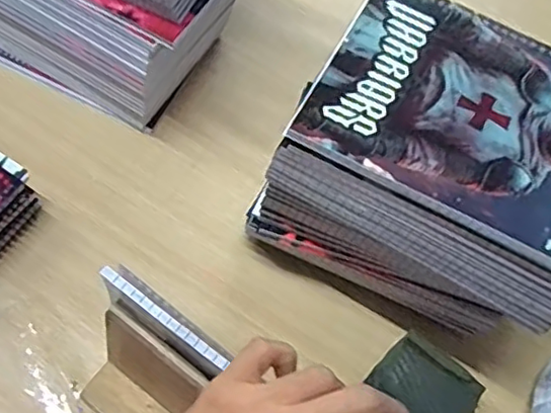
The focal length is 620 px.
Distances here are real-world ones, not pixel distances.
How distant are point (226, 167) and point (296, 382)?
31.3 centimetres

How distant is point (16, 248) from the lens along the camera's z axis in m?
0.488

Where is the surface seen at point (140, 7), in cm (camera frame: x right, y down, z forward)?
(-10.4, -15.0, 47.9)

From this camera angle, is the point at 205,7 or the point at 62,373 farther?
the point at 205,7

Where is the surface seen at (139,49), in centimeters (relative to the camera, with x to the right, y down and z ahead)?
(-10.9, -12.4, 49.6)

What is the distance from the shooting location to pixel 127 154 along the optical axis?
0.558 metres

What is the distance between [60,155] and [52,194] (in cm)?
4.4

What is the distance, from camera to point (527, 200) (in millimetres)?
378

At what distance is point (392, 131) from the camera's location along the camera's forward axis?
0.387 m

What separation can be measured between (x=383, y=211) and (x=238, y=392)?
158mm

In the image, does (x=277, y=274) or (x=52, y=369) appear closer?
(x=52, y=369)

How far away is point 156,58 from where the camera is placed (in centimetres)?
49.8

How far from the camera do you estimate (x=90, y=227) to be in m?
0.511

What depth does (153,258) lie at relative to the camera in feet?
1.655

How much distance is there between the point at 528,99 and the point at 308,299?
215 millimetres

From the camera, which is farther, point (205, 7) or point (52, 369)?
point (205, 7)

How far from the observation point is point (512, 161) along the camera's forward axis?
39.2 centimetres

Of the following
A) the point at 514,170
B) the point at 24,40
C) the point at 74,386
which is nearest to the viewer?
the point at 514,170

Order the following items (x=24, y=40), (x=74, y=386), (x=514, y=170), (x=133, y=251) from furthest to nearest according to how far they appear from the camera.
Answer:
1. (x=24, y=40)
2. (x=133, y=251)
3. (x=74, y=386)
4. (x=514, y=170)

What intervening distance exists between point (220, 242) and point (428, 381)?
0.647ft

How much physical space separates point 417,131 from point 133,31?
239mm

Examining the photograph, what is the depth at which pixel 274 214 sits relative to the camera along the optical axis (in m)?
0.467

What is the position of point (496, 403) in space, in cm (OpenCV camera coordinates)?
(16.9, 15.4, 50.2)
